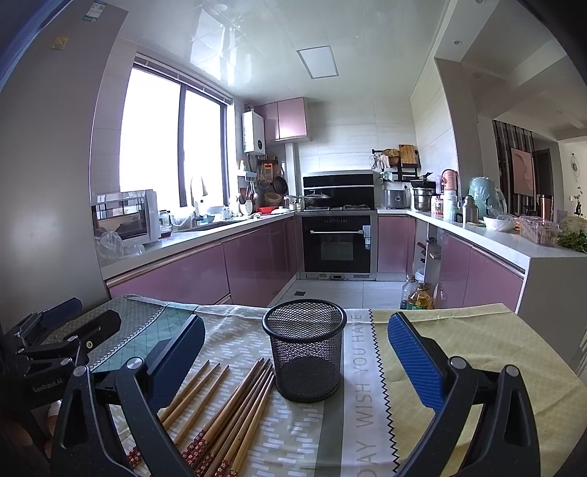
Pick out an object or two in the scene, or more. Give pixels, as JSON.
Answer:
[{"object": "black mesh cup", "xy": [305, 349]}]

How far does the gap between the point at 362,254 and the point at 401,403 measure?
227.1 cm

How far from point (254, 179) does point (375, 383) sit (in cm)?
265.2

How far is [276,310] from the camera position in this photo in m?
0.256

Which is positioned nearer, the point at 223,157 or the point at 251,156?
the point at 223,157

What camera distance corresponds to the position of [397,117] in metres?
2.312

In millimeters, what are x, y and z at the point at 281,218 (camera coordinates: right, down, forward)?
(-121, -330, 2086)

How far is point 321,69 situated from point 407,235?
1.947 meters

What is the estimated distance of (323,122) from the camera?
102.48 inches

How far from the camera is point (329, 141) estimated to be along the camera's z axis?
266.0 cm

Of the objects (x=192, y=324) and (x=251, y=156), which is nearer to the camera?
(x=192, y=324)

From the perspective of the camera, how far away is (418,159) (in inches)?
92.31

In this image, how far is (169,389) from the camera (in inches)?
2.49

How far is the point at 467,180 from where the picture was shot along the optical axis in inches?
51.14

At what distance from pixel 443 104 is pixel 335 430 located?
7.117 feet

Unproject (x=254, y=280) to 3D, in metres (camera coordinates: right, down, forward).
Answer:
(-0.291, 0.195, 1.613)

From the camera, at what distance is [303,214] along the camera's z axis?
7.996 feet

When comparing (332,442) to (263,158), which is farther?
(263,158)
